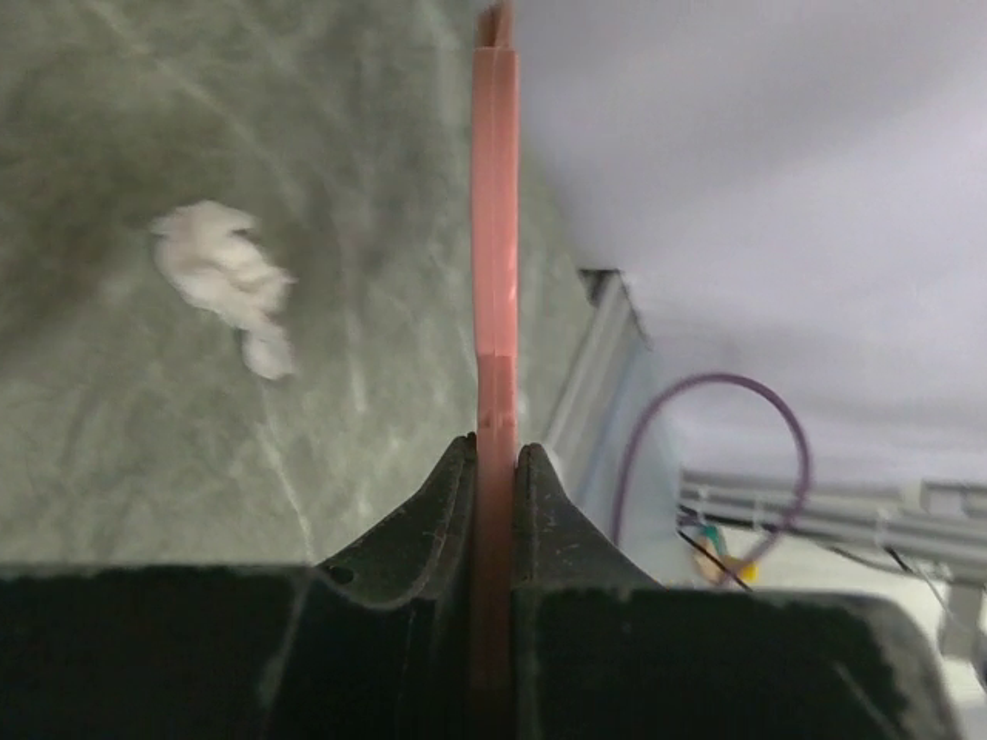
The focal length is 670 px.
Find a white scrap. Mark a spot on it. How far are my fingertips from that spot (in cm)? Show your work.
Where the fingertips would meet: at (504, 452), depth ≈ 14.9 cm
White scrap: at (218, 269), depth ≈ 21.3 cm
Forward = object depth - fingertip depth = 21.3 - 14.9 = 6.4 cm
Right of the fingertips ≈ -9.5 cm
Down from the fingertips ≈ -5.1 cm
Distance = sqrt(forward^2 + right^2 + down^2) = sqrt(6.4^2 + (-9.5)^2 + (-5.1)^2) = 12.5 cm
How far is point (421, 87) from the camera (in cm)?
29.8
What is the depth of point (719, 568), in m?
0.707
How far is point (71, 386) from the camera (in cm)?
17.8
